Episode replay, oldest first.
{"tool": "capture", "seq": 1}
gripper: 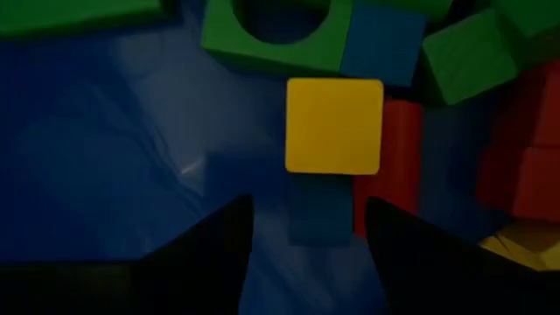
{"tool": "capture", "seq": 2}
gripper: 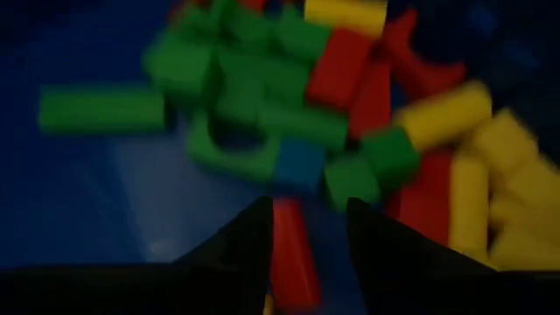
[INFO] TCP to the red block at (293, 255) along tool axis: 34 mm
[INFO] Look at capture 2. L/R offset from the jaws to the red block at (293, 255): Left: 5 mm
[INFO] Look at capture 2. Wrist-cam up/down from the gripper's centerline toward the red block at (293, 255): Down
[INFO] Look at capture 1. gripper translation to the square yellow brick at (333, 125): Right: 6 mm; up: 33 mm; back: 6 mm
